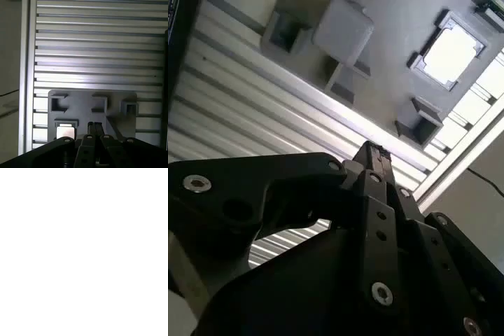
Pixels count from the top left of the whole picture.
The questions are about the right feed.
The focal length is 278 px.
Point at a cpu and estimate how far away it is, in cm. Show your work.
Pixel: (450, 54)
Opposite edges: (433, 44), (466, 68)
Size in the image = sqrt((466 - 433)**2 + (68 - 44)**2) = 41 px
Physical size ~ 4.3 cm
Depth = focal length * physical size / size in the image = 278 * 4.3 / 41 = 29.2 cm
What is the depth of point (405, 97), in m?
0.316
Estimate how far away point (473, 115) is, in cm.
33.6
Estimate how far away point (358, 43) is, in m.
0.158
